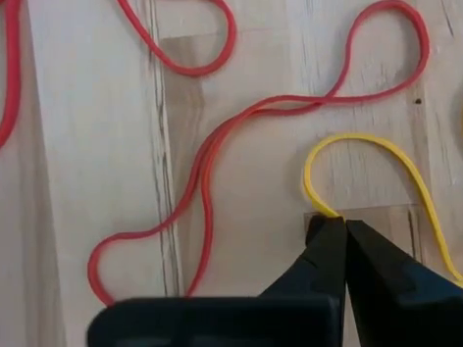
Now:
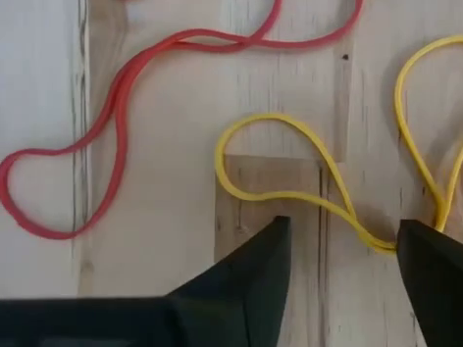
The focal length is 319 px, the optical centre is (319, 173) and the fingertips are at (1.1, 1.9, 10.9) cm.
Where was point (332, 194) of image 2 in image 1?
[424, 241]
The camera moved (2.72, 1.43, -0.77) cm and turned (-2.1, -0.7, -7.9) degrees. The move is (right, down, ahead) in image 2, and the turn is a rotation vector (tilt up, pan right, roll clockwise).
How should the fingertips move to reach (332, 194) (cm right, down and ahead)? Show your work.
Match in image 1: (424, 241)
Lens distortion: small
Without the rotation = (424, 241) rotated by (2.1, 0.7, 7.9) degrees = (418, 243)
Shift in x = 418 - 332 = 86 px
Pixels from centre = 418 - 319 = 99 px
Depth = (focal length * move right - pixels from centre * move ahead) / shift = (319 * 2.72 - 99 * (-0.77)) / 86 = (867.68 - (-76.23)) / 86 = 943.91 / 86 = 11.0 cm
Right of the camera = (x - centre x) * depth / focal length = (332 - 319) * 11.0 / 319 = 0.4 cm
Down from the camera = (y - centre y) * depth / focal length = (194 - 173) * 11.0 / 319 = 0.7 cm
From the fingertips = (right, down, depth) - fingertips = (0.4, 0.7, 11.0) - (1.1, 1.9, 10.9) = (-0.7, -1.2, 0.1) cm
Between the fingers? maybe
